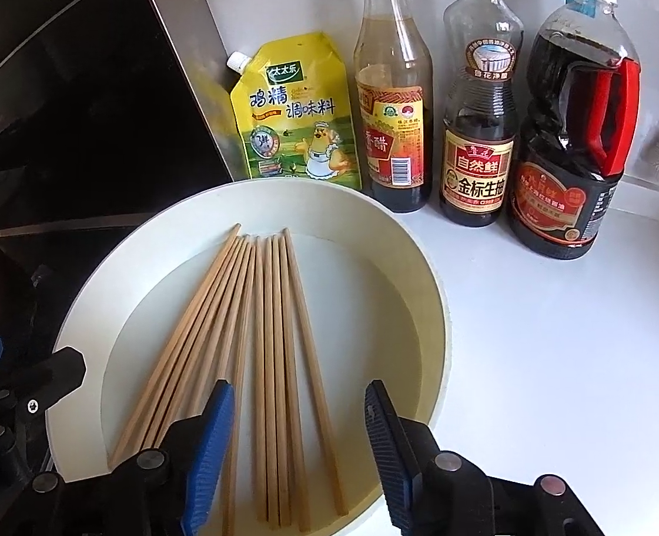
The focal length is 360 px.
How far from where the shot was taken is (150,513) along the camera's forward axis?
2.06 inches

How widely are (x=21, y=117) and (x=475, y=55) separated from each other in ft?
1.723

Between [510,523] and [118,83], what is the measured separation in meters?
0.405

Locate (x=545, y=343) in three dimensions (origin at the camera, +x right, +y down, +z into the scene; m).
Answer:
(0.176, 0.056, 0.251)

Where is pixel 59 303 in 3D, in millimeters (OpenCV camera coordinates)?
(-307, 33, 329)

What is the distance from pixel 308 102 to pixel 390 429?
33.1cm

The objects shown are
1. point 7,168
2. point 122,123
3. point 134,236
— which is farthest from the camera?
point 7,168

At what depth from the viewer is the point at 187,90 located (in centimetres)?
28.1

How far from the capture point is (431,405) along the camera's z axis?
0.170 metres

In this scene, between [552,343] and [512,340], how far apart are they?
0.038 m

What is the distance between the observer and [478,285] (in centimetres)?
29.6

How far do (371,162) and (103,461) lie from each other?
0.345 metres

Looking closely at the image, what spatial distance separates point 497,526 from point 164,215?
0.320m

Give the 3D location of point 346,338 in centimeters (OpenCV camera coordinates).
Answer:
(1.3, 5.0, 25.7)

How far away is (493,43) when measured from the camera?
19.8 centimetres

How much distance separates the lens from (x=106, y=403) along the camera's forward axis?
24.6 centimetres

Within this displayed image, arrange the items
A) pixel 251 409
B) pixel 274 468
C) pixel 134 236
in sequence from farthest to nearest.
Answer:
1. pixel 134 236
2. pixel 251 409
3. pixel 274 468

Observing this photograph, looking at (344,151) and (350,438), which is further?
(344,151)

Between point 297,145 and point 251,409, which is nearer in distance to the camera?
point 251,409

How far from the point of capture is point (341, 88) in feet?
1.062

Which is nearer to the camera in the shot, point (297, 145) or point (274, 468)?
point (274, 468)

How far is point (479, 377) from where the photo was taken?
24.5 cm

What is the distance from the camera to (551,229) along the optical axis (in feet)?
0.910
